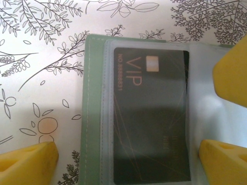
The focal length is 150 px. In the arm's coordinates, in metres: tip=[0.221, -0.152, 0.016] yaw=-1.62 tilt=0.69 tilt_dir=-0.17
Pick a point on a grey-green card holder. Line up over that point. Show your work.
Grey-green card holder: pixel (92, 115)
Going straight down, the gripper lands at: (127, 147)
Error right in the picture ≈ -0.022 m
Error up in the picture ≈ 0.019 m
Picture right, in the arm's axes = (cos(yaw), sin(yaw)) = (cos(-1.62), sin(-1.62)) = (-0.049, -0.999)
Picture up, in the arm's axes = (-sin(yaw), cos(yaw)) = (0.999, -0.049)
Move = error right * picture right + error up * picture up = -0.022 * (-0.049, -0.999) + 0.019 * (0.999, -0.049) = (0.020, 0.021) m
New position = tip + move = (0.221, -0.152) + (0.020, 0.021) = (0.241, -0.131) m
Length of the move = sqrt(0.020^2 + 0.021^2) = 0.029 m
Lined up before moving (within 0.02 m)? 0.029 >= 0.02, so no
